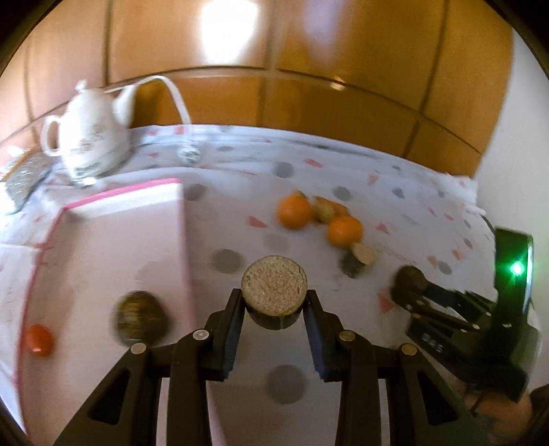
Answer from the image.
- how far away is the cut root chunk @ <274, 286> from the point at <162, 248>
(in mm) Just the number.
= 143
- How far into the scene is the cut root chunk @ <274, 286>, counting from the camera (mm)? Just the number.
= 104
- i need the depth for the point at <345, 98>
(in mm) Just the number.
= 366
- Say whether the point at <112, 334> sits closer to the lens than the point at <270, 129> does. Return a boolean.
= True
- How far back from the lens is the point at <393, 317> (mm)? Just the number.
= 177
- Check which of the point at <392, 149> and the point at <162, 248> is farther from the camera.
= point at <392, 149>
